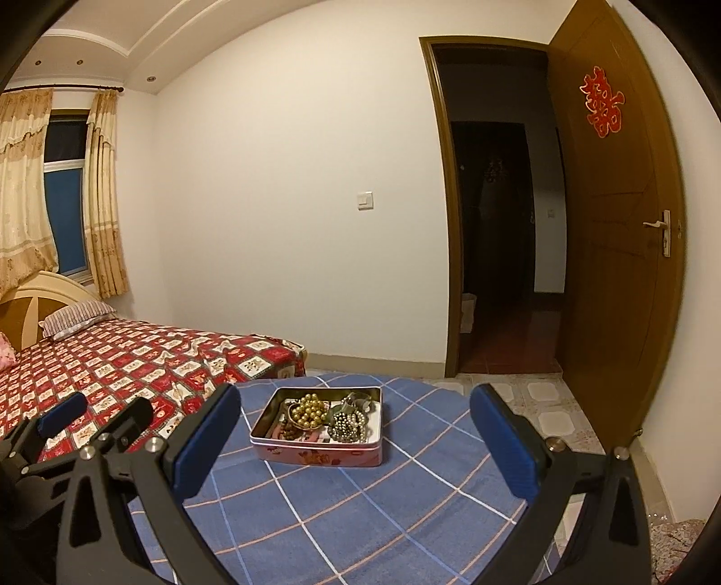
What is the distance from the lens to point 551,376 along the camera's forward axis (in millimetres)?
1382

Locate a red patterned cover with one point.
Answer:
[113, 365]

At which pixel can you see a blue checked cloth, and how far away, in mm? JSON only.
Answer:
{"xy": [370, 504], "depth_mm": 285}

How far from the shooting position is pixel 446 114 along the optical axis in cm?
114.1

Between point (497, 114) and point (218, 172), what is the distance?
288.8 centimetres

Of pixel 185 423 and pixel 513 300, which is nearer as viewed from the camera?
pixel 185 423

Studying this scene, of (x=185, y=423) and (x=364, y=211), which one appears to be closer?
(x=185, y=423)

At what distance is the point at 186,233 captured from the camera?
1875mm

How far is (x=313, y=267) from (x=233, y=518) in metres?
1.484

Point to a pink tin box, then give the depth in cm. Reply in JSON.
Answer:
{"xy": [318, 452], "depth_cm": 35.0}

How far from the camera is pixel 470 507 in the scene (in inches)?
9.84

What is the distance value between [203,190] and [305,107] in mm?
978

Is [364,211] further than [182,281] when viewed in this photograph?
No

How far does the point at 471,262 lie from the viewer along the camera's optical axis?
9.226 feet

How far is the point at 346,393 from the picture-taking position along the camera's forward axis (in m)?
0.490

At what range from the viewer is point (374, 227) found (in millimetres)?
1468

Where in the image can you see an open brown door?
(618, 234)

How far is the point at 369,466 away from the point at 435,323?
1.275m

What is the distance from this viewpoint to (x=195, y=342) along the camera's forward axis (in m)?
0.882

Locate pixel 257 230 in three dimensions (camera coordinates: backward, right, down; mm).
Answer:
(-1683, -618, -503)

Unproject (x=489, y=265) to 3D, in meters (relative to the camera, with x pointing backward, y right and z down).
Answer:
(-2.763, 1.517, -0.463)
